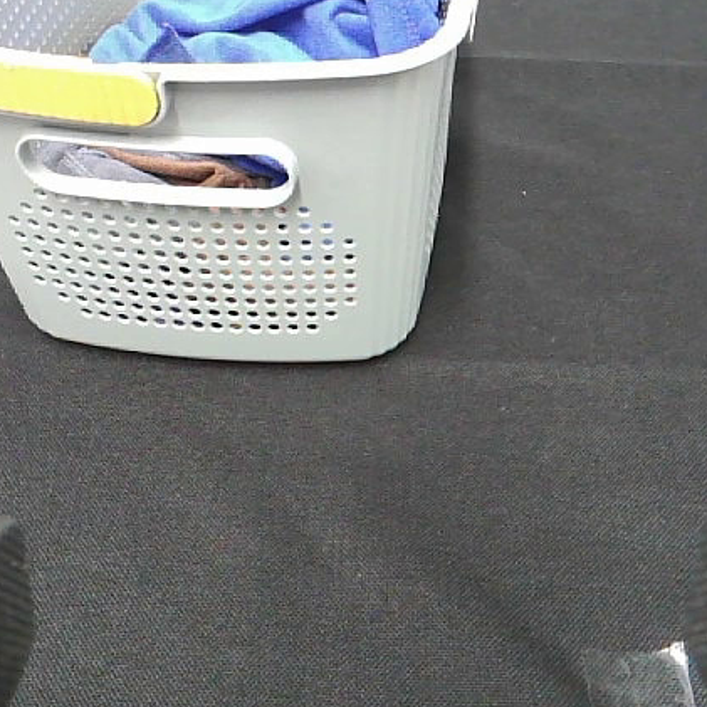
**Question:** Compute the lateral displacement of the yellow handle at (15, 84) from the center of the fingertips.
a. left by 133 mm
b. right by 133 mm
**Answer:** a

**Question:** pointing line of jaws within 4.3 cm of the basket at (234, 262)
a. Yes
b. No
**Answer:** b

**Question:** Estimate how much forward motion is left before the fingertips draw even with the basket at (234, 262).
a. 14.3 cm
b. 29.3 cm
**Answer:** b

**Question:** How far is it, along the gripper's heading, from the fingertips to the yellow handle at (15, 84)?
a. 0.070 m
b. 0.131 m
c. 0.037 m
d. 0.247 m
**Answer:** d

